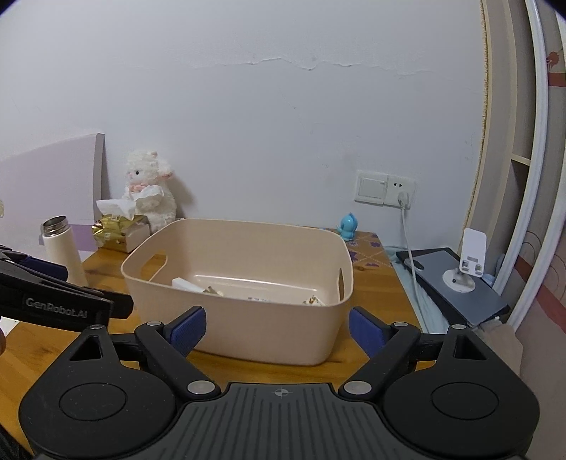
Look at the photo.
[request] How far off is the spot at pixel (322,262) from whoever took this picture? Reply in plain English.
[reply] Roughly 44.0 centimetres.
[request] How far off is the spot at pixel (405,333) from whoever took this picture? Reply in plain English.
[reply] Roughly 8.1 centimetres.
[request] How far off is the spot at pixel (502,336) from whoever took this picture? Reply in plain English.
[reply] Roughly 40.1 centimetres.
[request] How far off is the spot at pixel (268,207) from whoever took this picture? Reply in plain English.
[reply] Roughly 74.8 centimetres.
[request] How far off is the spot at pixel (245,337) from whoever took this picture? Reply in plain English.
[reply] Roughly 28.0 centimetres.
